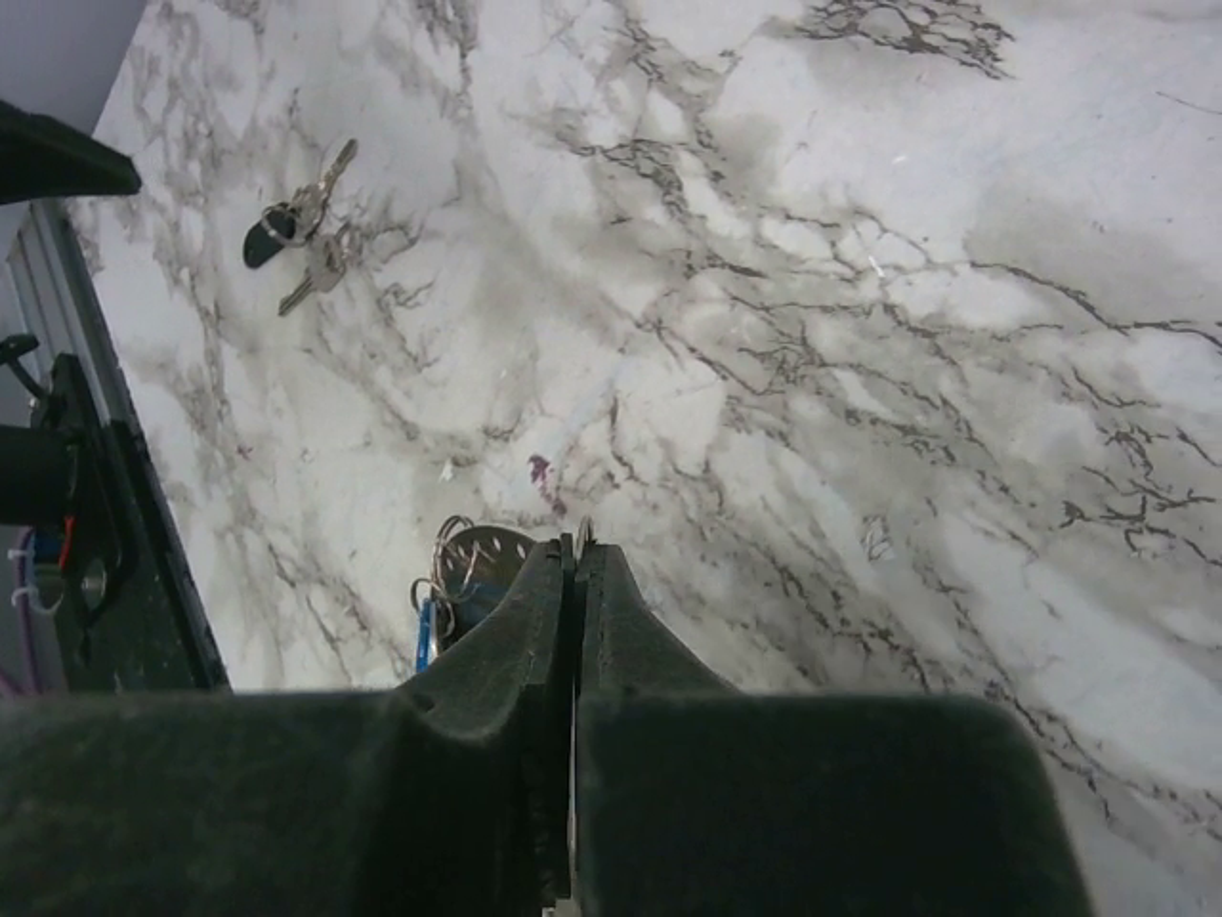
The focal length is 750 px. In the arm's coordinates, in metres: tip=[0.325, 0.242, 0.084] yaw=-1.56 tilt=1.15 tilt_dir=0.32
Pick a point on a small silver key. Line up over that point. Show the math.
Small silver key: pixel (329, 249)
Spot straight below the gripper: (744, 571)
Offset right in the picture ≈ -0.197 m
Offset up in the picture ≈ 0.153 m
Picture right, in the arm's axes = (cos(yaw), sin(yaw)) = (cos(-1.56), sin(-1.56)) = (0.011, -1.000)
Picture up, in the arm's axes = (-sin(yaw), cos(yaw)) = (1.000, 0.011)
Move = offset right · picture right + offset up · picture up = -0.197 · (0.011, -1.000) + 0.153 · (1.000, 0.011) = (0.151, 0.199) m
Goal = tip + move = (0.325, 0.242) + (0.151, 0.199) = (0.476, 0.441) m
Length of the move = √(0.151² + 0.199²) = 0.250 m
Already lined up (within 0.02 m)? 0.250 ≥ 0.02, so no
